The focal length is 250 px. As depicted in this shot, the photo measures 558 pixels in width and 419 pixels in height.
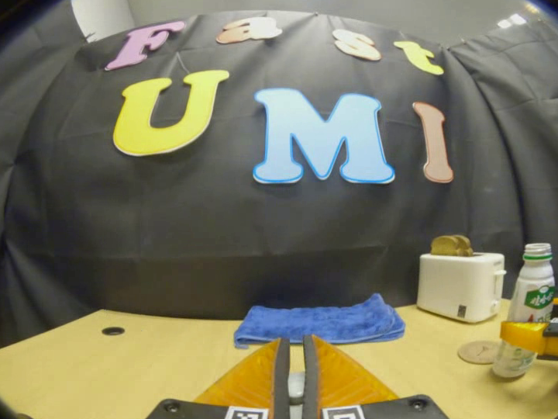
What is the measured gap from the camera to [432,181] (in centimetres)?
62.8

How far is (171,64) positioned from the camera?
0.640 m

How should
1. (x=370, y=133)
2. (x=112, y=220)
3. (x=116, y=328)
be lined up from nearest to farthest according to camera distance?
(x=116, y=328) < (x=112, y=220) < (x=370, y=133)

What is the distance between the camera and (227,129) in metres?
0.611

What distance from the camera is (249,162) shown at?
60.0cm

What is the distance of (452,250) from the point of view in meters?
0.467

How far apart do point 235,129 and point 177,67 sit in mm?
375

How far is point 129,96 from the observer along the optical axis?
61.1 centimetres

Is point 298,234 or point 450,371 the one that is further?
point 298,234

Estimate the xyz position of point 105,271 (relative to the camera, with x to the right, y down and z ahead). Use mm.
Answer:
(-485, 179, 541)

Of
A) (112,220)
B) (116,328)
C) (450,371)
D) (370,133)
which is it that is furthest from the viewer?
(370,133)

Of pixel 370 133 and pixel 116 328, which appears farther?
pixel 370 133

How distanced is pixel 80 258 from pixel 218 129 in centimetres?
57.0

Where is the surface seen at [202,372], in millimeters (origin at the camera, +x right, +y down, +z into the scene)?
(-127, 289, 299)

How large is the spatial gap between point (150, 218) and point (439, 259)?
0.716 metres

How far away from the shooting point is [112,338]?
375 mm

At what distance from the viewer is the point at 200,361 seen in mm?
339

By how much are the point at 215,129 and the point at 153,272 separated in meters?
0.446

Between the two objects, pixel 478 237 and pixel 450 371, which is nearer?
pixel 450 371

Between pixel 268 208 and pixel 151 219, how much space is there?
0.298 m

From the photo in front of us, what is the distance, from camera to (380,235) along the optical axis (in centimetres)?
59.6

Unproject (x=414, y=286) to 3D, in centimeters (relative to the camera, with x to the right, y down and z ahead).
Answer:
(37.7, 23.6, 58.4)

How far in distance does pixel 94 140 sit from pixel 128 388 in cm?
73.5
